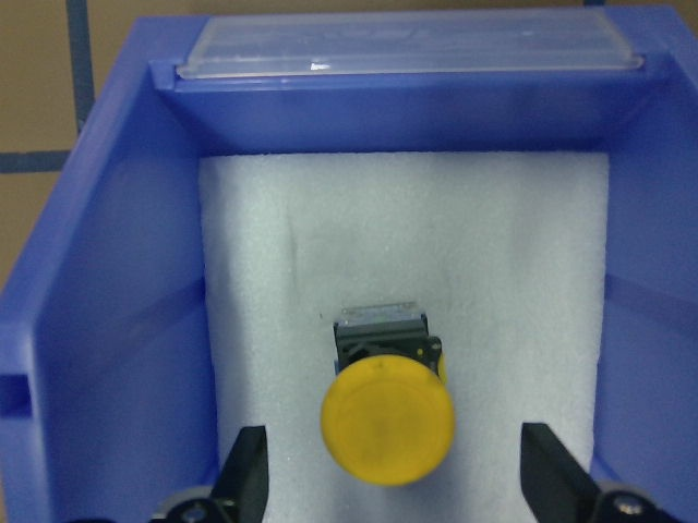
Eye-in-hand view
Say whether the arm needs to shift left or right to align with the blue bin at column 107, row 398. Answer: left
